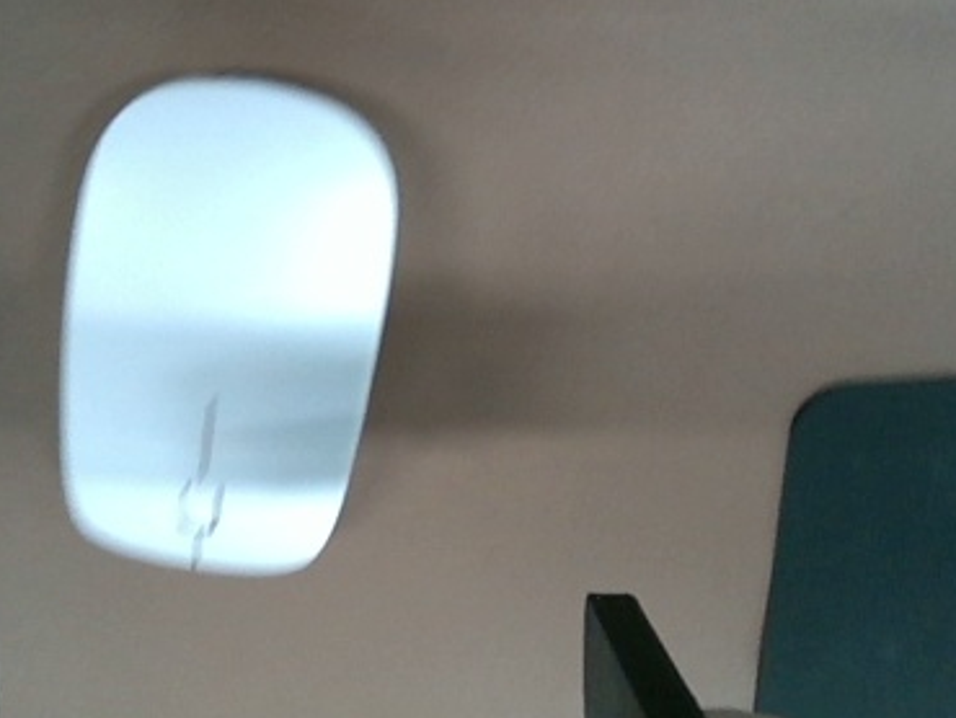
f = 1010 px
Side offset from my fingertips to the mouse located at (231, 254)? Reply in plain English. The side-to-side move that centers the gripper on the mouse located at (231, 254) is 1.4 centimeters left.
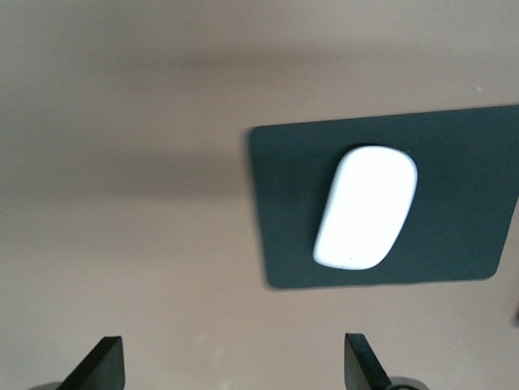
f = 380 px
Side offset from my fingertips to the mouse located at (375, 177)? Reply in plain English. The side-to-side move that centers the gripper on the mouse located at (375, 177) is 9.5 centimeters right.
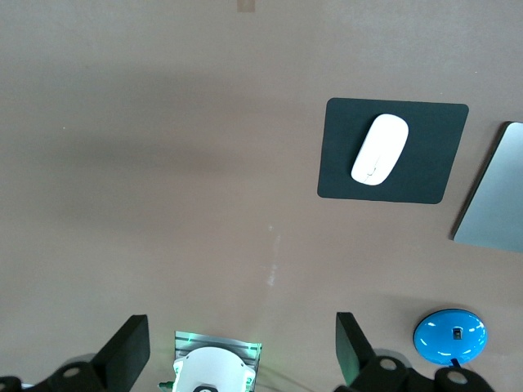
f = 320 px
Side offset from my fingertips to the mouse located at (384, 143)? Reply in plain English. The side-to-side move that centers the gripper on the mouse located at (384, 143) is 18.8 centimeters right.
